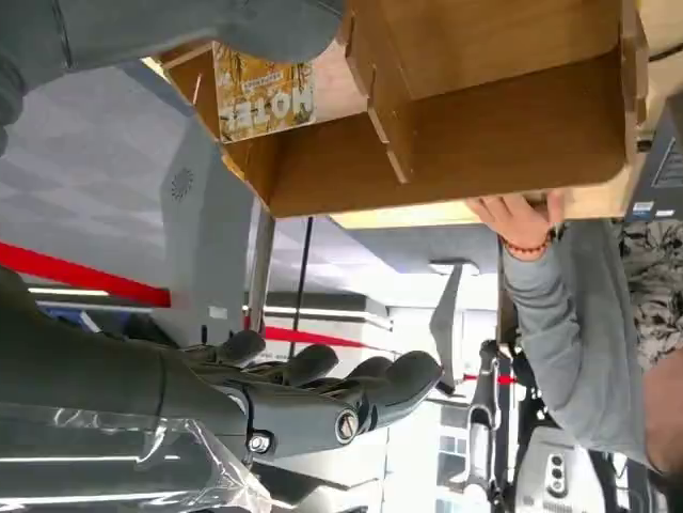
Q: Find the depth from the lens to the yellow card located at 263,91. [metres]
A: Depth: 0.20 metres.
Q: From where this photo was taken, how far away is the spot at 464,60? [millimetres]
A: Maybe 250 millimetres.
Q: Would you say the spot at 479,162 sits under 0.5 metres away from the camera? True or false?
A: True.
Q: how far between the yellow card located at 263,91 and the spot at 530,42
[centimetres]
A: Somewhere around 14 centimetres.
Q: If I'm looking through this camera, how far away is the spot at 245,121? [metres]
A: 0.21 metres.
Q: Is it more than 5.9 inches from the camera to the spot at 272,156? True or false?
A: True.
